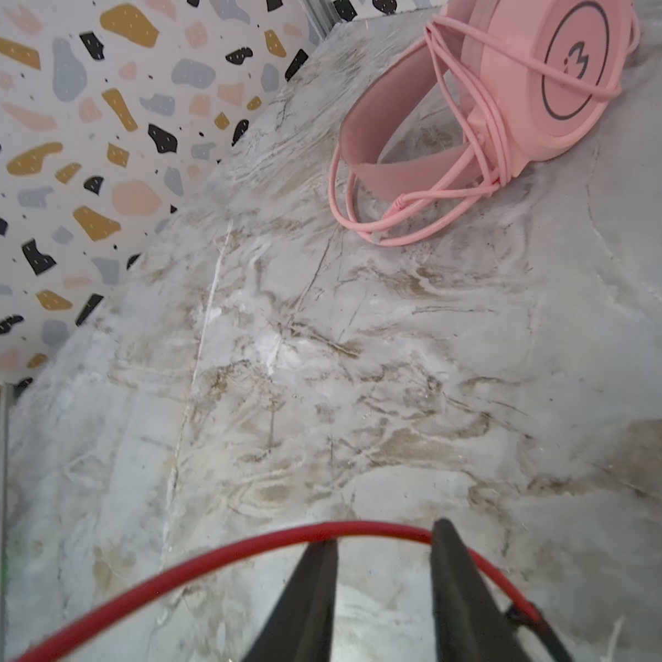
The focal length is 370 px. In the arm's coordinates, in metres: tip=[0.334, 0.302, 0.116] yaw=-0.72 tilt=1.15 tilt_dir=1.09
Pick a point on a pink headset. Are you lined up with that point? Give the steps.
Pink headset: at (523, 97)
Where the gripper would land if lowered straight down: (479, 570)
Error right in the image ≈ 0.075 m
Error up in the image ≈ 0.199 m
Image right, in the arm's axes = (cos(yaw), sin(yaw)) = (cos(-0.72), sin(-0.72)) = (0.752, -0.659)
Image up, in the arm's axes = (-sin(yaw), cos(yaw)) = (0.659, 0.752)
Move = error right * image right + error up * image up = 0.075 * (0.752, -0.659) + 0.199 * (0.659, 0.752) = (0.188, 0.100) m
Target = tip + move = (0.334, 0.302) + (0.188, 0.100) = (0.522, 0.402) m
Distance to move = sqrt(0.188^2 + 0.100^2) = 0.213 m
Lined up (within 0.02 m)? 0.213 >= 0.02, so no
